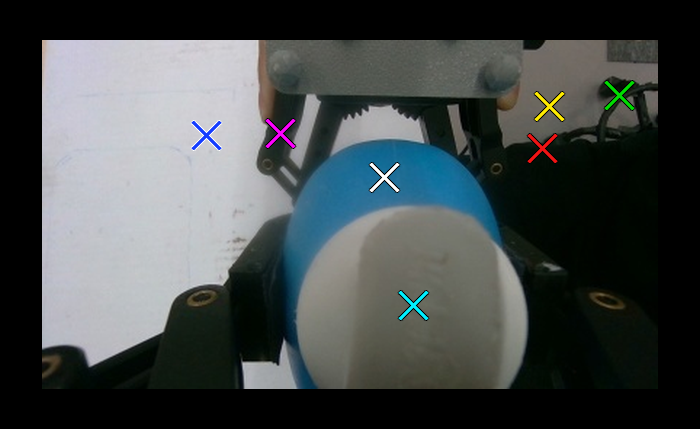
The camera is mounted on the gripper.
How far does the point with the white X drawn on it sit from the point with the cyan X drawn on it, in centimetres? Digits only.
3.0
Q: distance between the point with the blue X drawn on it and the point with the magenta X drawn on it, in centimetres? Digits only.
30.6
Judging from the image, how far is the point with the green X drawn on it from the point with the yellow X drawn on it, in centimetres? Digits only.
18.4
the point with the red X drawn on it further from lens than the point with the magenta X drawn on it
Yep
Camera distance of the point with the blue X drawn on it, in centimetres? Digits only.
39.5
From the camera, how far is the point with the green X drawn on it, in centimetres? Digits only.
88.0
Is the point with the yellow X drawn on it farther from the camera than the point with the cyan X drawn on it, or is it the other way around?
point with the yellow X drawn on it
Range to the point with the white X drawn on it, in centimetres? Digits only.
7.4
